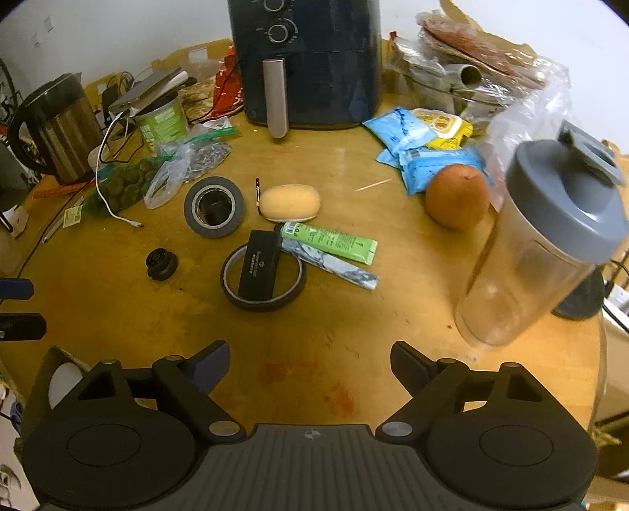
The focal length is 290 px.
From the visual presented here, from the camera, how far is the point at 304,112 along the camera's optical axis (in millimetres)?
453

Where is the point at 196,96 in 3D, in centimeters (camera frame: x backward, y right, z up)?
(-60.7, -29.0, 44.8)

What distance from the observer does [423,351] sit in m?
0.246

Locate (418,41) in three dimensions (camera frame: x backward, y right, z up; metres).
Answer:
(-0.340, 0.171, 0.372)

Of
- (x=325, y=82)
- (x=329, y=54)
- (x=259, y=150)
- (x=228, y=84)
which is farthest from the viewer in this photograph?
(x=228, y=84)

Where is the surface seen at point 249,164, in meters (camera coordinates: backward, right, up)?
(-0.439, -0.097, 0.174)

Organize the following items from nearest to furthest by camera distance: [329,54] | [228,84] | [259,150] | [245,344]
1. [245,344]
2. [329,54]
3. [259,150]
4. [228,84]

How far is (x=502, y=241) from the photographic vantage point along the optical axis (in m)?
0.164

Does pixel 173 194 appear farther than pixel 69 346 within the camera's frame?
Yes

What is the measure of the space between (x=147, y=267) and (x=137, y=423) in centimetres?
29.7

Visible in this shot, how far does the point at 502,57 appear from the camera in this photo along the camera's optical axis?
26.3cm

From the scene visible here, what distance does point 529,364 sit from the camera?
0.221 m

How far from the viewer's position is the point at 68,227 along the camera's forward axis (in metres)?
0.414

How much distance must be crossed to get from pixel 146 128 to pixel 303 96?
298 millimetres

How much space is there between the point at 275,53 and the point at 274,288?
1.205 feet

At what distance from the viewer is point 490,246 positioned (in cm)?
18.5

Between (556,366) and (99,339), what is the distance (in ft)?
1.649

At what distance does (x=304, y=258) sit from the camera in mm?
298

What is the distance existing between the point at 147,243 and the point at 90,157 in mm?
265

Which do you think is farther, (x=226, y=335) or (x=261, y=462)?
(x=226, y=335)

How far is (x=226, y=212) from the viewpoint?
1.121ft

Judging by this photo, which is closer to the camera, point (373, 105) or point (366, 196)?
point (366, 196)

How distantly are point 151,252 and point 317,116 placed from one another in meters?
0.346
